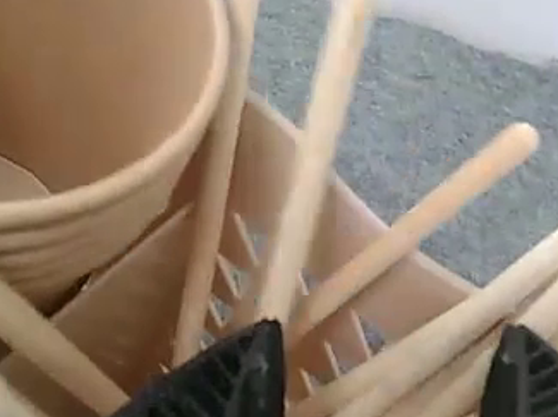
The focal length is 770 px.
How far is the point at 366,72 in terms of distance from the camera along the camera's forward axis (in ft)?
1.313

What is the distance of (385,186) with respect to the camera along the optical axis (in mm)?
358

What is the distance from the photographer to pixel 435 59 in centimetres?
42.1

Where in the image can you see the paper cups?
(11,24)

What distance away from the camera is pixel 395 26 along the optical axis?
0.429 meters

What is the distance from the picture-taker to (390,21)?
43.1cm

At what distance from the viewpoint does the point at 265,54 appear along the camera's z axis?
390 millimetres

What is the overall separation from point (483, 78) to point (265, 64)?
12.5 cm

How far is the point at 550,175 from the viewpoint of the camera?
389 mm

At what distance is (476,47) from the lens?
0.440m

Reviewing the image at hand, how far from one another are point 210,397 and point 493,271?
0.258 meters

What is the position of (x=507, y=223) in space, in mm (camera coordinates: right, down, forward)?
(109, 7, 363)

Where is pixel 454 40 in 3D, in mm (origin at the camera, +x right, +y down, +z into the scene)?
(100, -96, 435)

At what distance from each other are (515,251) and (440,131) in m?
0.075
